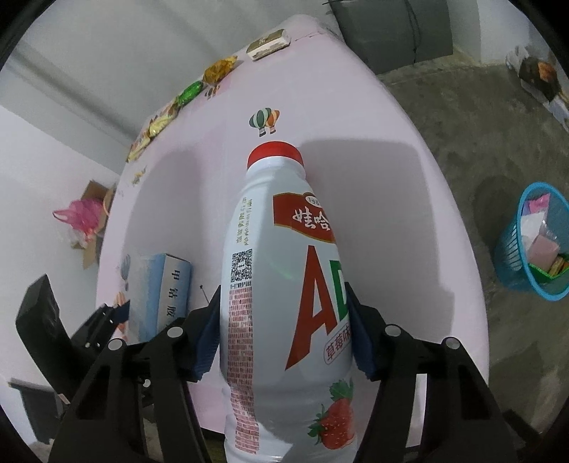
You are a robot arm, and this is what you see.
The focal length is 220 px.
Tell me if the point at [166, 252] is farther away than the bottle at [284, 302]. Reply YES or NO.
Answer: YES
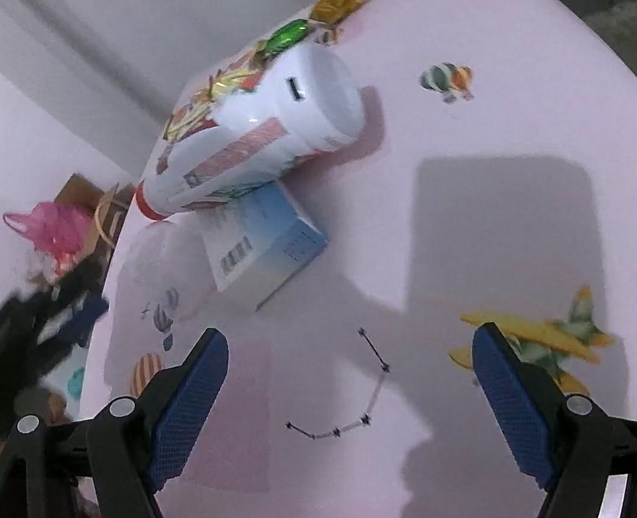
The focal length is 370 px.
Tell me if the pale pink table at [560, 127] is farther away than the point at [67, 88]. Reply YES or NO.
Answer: NO
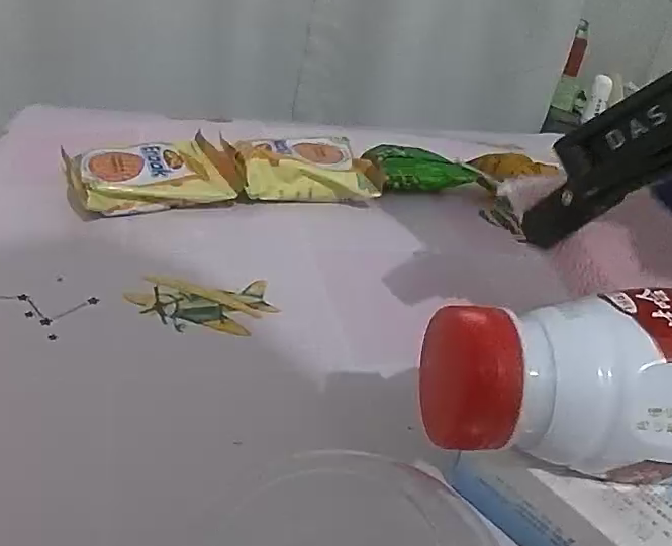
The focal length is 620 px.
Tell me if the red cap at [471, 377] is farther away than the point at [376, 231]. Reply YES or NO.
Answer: NO
